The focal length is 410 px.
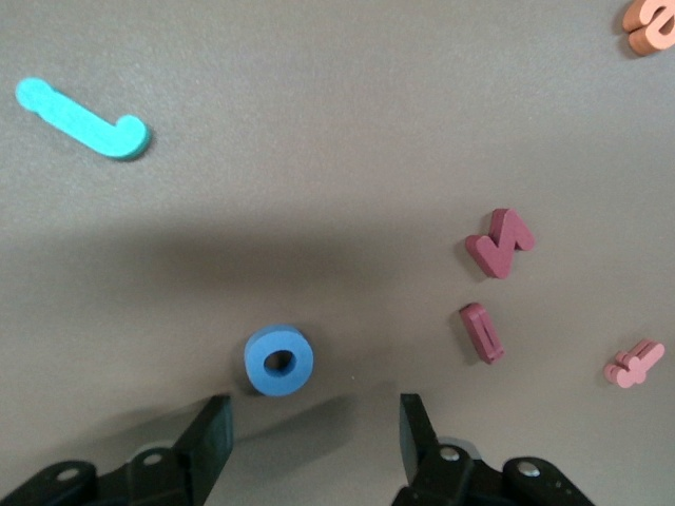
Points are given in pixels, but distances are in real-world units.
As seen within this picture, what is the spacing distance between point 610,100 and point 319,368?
17.9 centimetres

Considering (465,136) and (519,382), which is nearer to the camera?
(465,136)

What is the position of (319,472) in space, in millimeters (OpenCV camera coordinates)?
(-9, 89, 168)

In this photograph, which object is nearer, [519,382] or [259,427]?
[259,427]

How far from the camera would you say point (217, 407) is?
0.14 meters

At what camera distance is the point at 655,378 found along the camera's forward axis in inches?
8.84

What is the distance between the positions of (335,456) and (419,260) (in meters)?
0.09

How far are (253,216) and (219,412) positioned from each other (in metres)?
0.07

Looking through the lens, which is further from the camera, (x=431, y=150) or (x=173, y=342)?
(x=431, y=150)

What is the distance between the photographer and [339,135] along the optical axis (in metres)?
0.15

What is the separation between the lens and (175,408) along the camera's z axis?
0.478 feet

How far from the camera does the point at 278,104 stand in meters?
0.14

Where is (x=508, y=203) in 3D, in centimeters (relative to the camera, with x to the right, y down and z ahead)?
(7.3, -2.4, 17.8)

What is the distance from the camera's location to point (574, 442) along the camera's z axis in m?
0.21

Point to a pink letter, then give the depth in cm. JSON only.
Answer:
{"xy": [634, 363], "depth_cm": 20.6}

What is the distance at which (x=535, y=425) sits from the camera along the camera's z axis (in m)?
0.20

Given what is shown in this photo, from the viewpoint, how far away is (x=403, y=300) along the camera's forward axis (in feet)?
0.55
